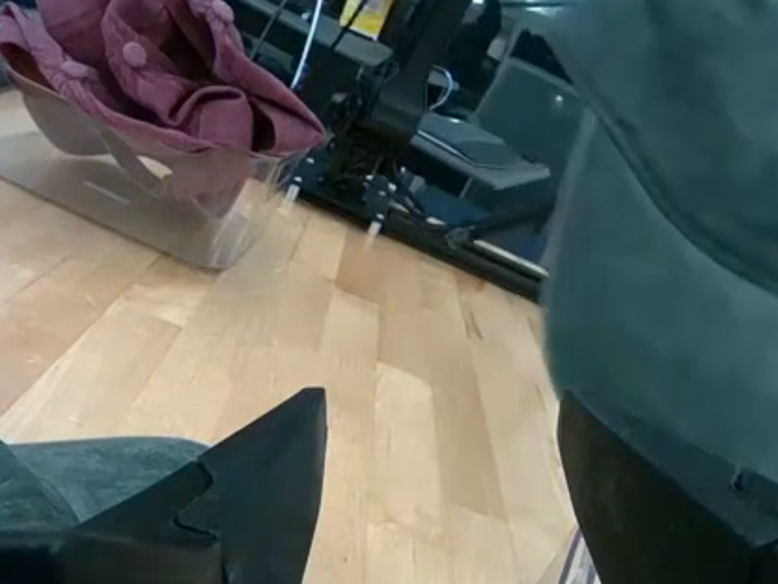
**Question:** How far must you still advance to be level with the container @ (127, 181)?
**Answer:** Something like 37.8 cm.

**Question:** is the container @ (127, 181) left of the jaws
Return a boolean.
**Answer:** true

